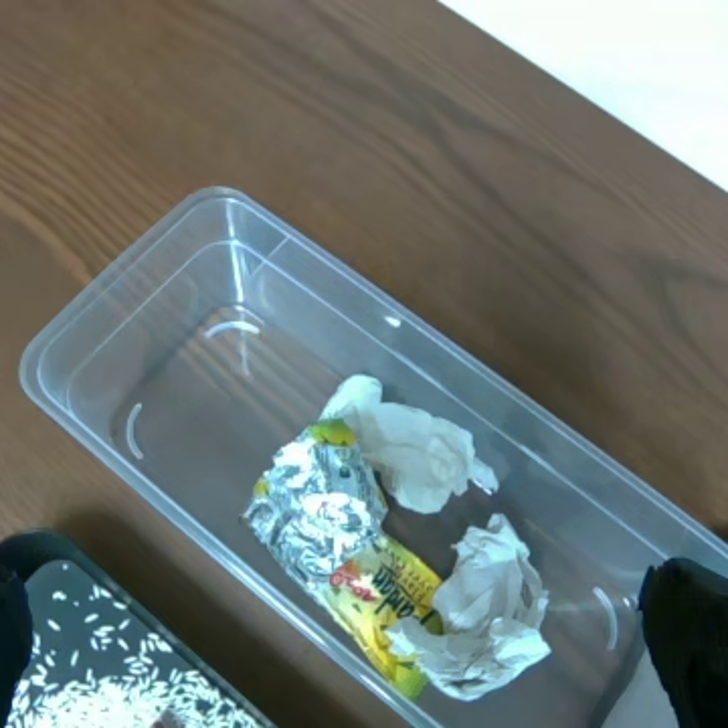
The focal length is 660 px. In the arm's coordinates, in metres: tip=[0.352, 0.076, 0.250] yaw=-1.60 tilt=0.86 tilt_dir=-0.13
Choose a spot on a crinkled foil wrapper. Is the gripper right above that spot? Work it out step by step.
Crinkled foil wrapper: at (316, 512)
Where the gripper would land: (264, 628)
Error right in the picture: about 0.022 m
Error up in the picture: about 0.052 m
Picture right, in the arm's axes = (cos(yaw), sin(yaw)) = (cos(-1.60), sin(-1.60)) = (-0.029, -1.000)
Picture up, in the arm's axes = (-sin(yaw), cos(yaw)) = (1.000, -0.029)
Move = error right * picture right + error up * picture up = 0.022 * (-0.029, -1.000) + 0.052 * (1.000, -0.029) = (0.051, -0.024) m
Goal = tip + move = (0.352, 0.076) + (0.051, -0.024) = (0.403, 0.052) m
Distance to move = sqrt(0.051^2 + (-0.024)^2) = 0.056 m
Lined up (within 0.02 m)? 0.056 >= 0.02, so no
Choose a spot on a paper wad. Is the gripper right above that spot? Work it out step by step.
Paper wad: at (492, 599)
Where the gripper would land: (264, 628)
Error right in the picture: about 0.109 m
Error up in the picture: about 0.013 m
Picture right, in the arm's axes = (cos(yaw), sin(yaw)) = (cos(-1.60), sin(-1.60)) = (-0.029, -1.000)
Picture up, in the arm's axes = (-sin(yaw), cos(yaw)) = (1.000, -0.029)
Move = error right * picture right + error up * picture up = 0.109 * (-0.029, -1.000) + 0.013 * (1.000, -0.029) = (0.010, -0.109) m
Goal = tip + move = (0.352, 0.076) + (0.010, -0.109) = (0.362, -0.033) m
Distance to move = sqrt(0.010^2 + (-0.109)^2) = 0.109 m
Lined up (within 0.02 m)? 0.109 >= 0.02, so no
